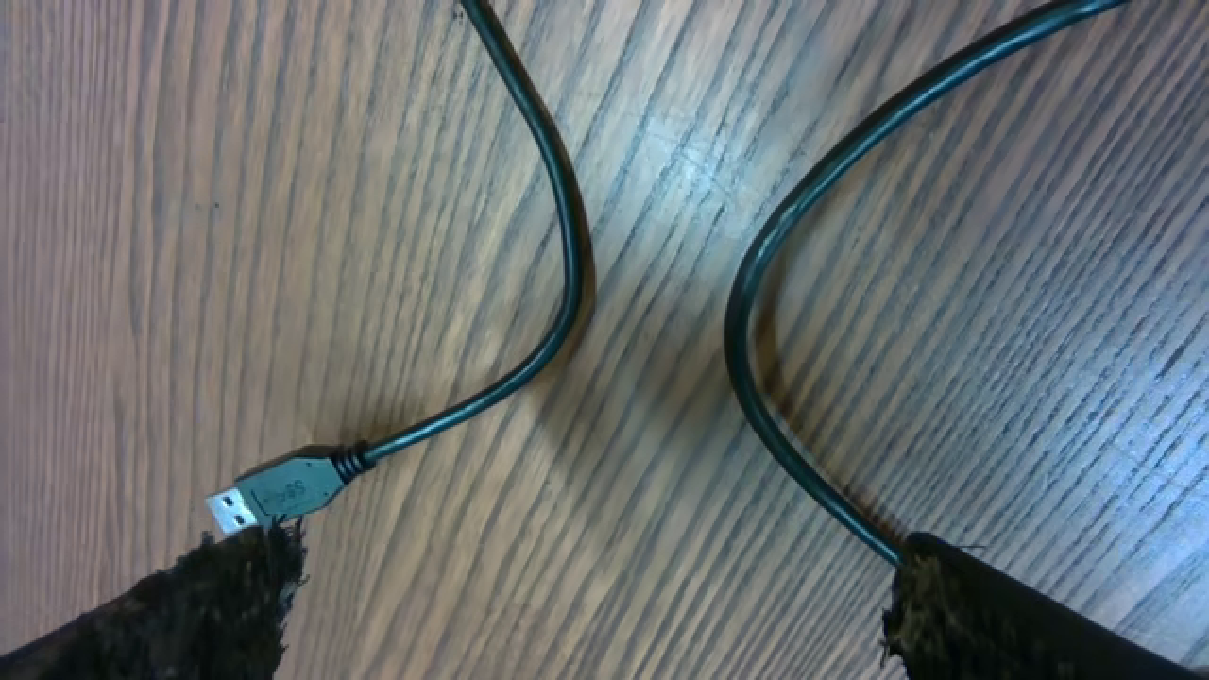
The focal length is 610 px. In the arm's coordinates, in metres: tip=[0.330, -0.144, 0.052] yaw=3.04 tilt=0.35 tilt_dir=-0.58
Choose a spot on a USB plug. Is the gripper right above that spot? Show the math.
USB plug: pixel (274, 493)
Where the gripper would land: (676, 417)
Error right in the image ≈ -0.098 m
Error up in the image ≈ -0.023 m
Image right, in the arm's axes = (cos(yaw), sin(yaw)) = (cos(3.04), sin(3.04)) = (-0.995, 0.101)
Image up, in the arm's axes = (-sin(yaw), cos(yaw)) = (-0.101, -0.995)
Move = error right * image right + error up * image up = -0.098 * (-0.995, 0.101) + (-0.023) * (-0.101, -0.995) = (0.100, 0.013) m
Goal = tip + move = (0.330, -0.144) + (0.100, 0.013) = (0.430, -0.131) m
Distance to move = sqrt(0.100^2 + 0.013^2) = 0.101 m
Lined up (within 0.02 m)? 0.101 >= 0.02, so no
